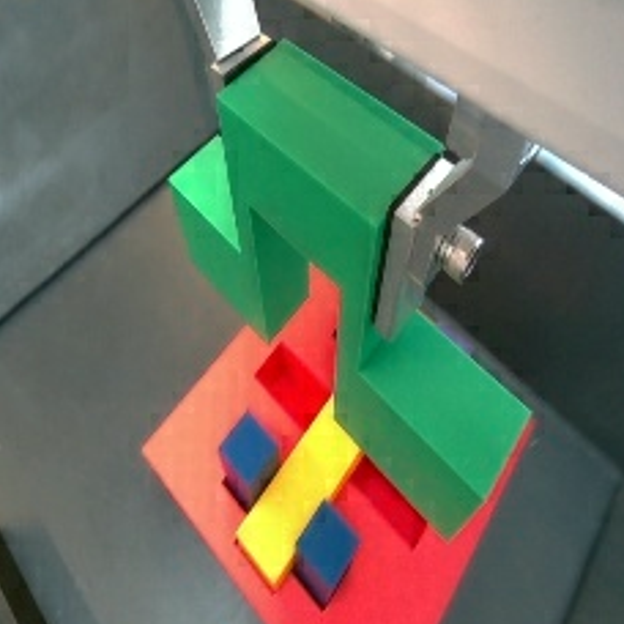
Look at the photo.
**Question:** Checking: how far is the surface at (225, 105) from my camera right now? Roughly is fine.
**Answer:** 0.13 metres

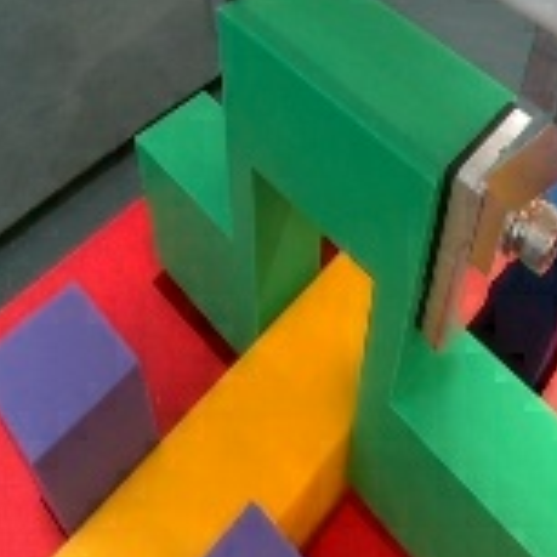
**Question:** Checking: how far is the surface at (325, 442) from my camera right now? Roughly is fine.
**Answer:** 0.16 metres

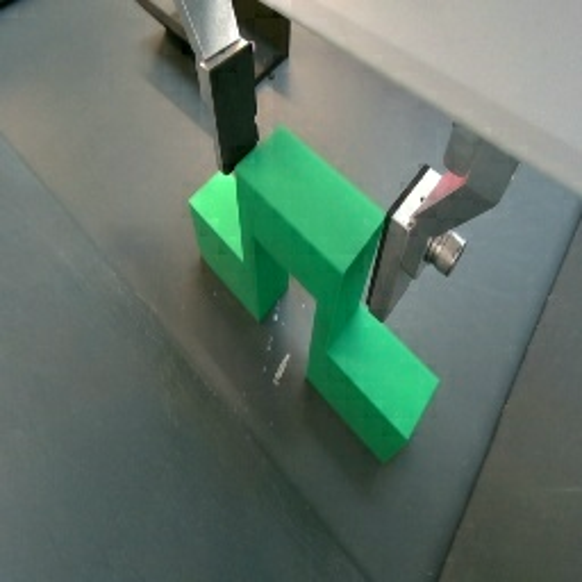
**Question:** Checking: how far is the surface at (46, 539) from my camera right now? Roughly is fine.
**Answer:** 0.13 metres

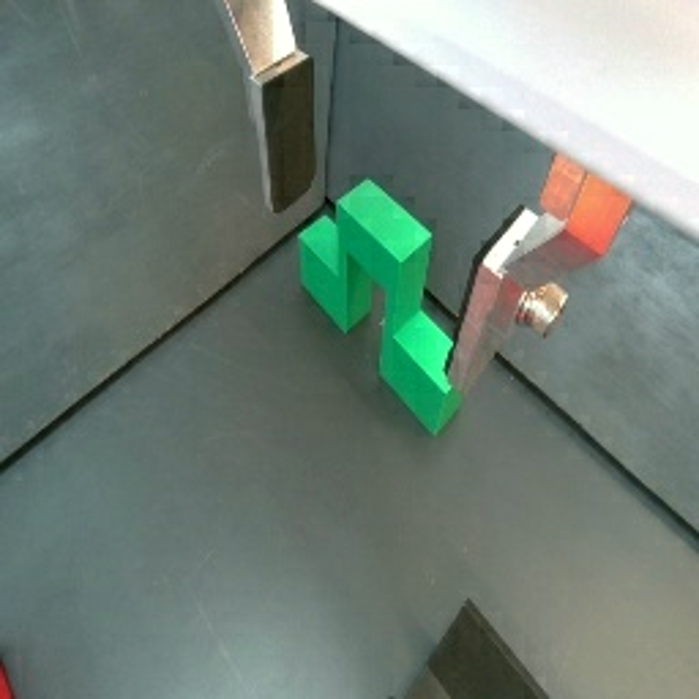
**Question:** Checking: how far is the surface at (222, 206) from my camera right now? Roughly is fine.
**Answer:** 0.38 metres

